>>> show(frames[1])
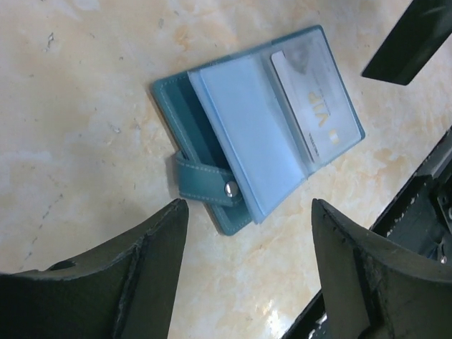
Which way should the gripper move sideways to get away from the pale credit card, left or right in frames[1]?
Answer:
left
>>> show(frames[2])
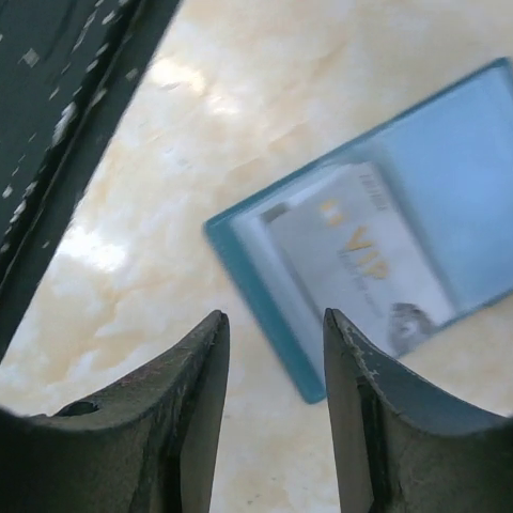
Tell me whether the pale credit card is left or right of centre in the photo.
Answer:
right
